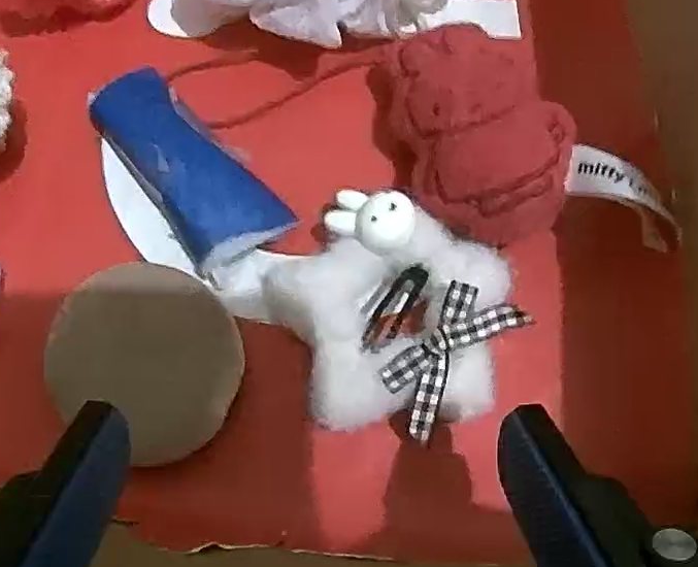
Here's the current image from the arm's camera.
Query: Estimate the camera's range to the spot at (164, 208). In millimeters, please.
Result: I'd say 168 mm.
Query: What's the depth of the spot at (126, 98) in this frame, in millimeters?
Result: About 175 mm from the camera.
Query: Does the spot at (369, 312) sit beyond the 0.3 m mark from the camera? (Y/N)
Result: N.
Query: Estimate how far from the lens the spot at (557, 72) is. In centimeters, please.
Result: About 19.3 cm.
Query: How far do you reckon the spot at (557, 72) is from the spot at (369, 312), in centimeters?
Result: About 10.6 cm, straight-line.
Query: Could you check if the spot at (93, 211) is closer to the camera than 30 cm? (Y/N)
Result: Y.
